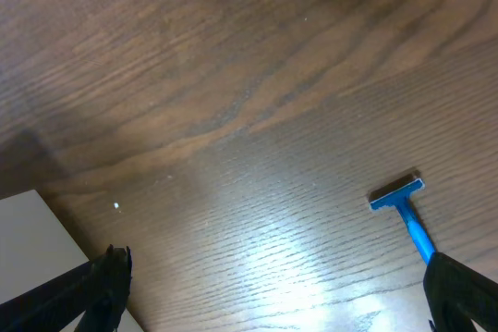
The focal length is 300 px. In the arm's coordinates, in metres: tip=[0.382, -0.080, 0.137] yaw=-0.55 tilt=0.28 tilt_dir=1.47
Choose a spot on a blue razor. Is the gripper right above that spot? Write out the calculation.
Blue razor: at (393, 195)
Where the gripper would land: (299, 175)
Gap right in the image ≈ 0.071 m
Gap up in the image ≈ -0.011 m
Image right, in the arm's axes = (cos(yaw), sin(yaw)) = (cos(-0.55), sin(-0.55)) = (0.853, -0.523)
Image up, in the arm's axes = (-sin(yaw), cos(yaw)) = (0.523, 0.853)
Move = gap right * image right + gap up * image up = 0.071 * (0.853, -0.523) + (-0.011) * (0.523, 0.853) = (0.055, -0.047) m
New position = tip + move = (0.382, -0.080) + (0.055, -0.047) = (0.437, -0.127) m
Distance to move = sqrt(0.055^2 + (-0.047)^2) = 0.072 m
Lined up (within 0.02 m)? 0.072 >= 0.02, so no
